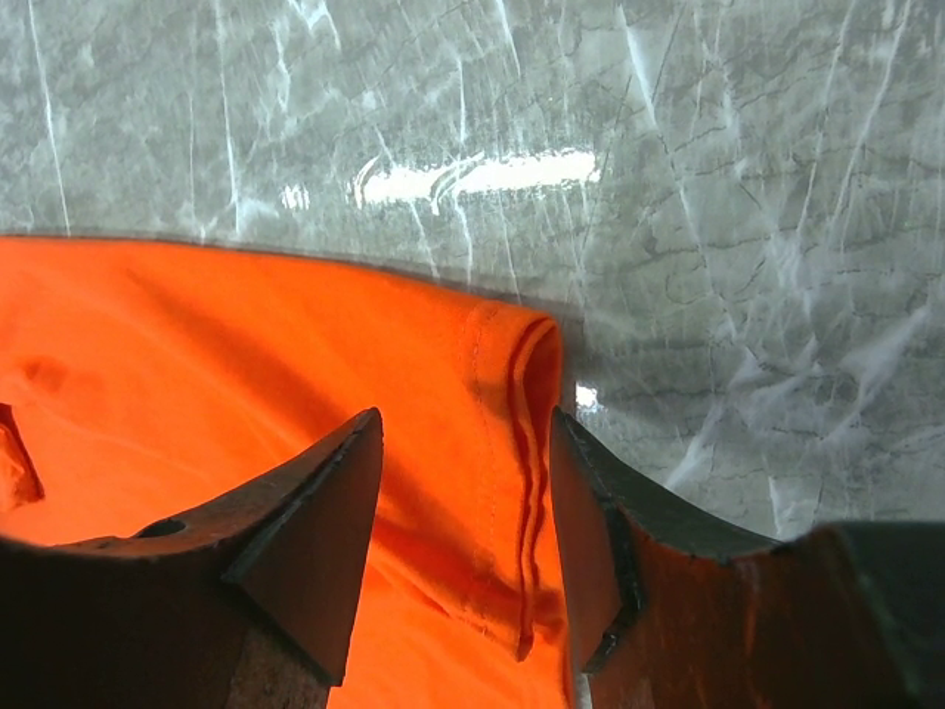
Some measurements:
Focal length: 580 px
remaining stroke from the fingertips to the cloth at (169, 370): 7 cm
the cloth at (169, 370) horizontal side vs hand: left
